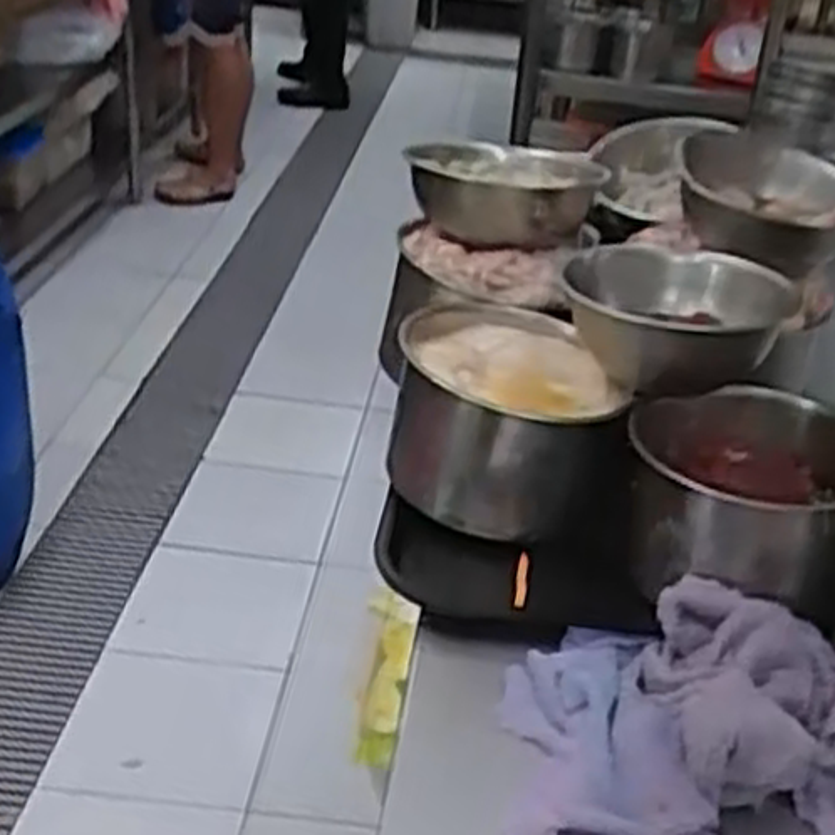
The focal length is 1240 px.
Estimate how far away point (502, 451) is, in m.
0.870
